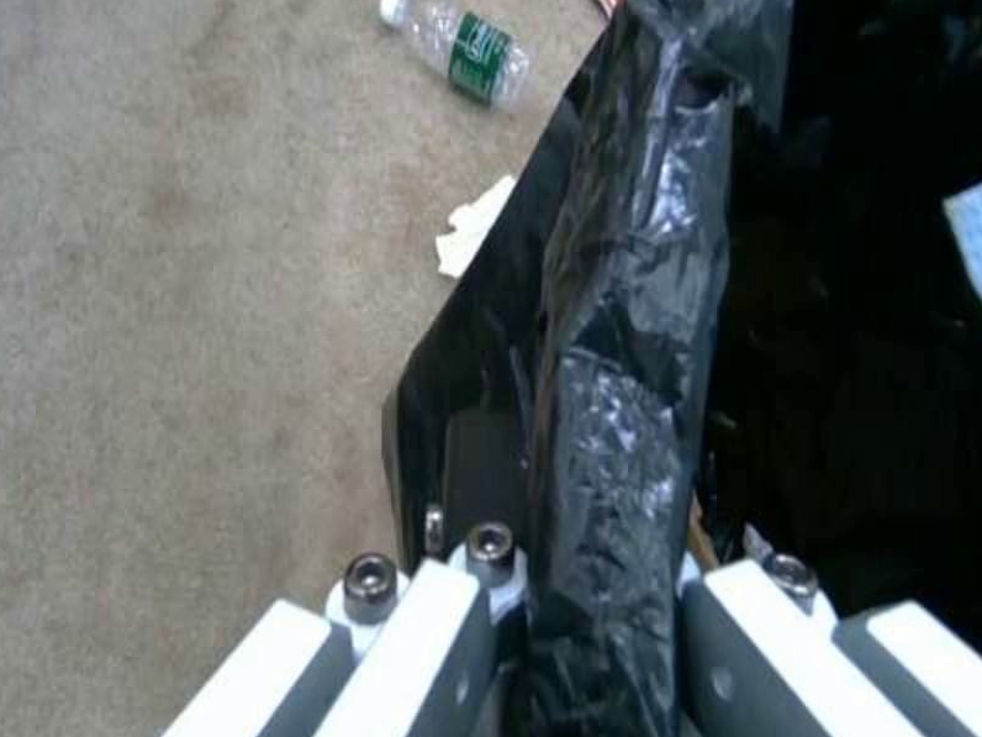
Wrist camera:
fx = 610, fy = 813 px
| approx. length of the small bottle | 7in |
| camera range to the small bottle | 26in |
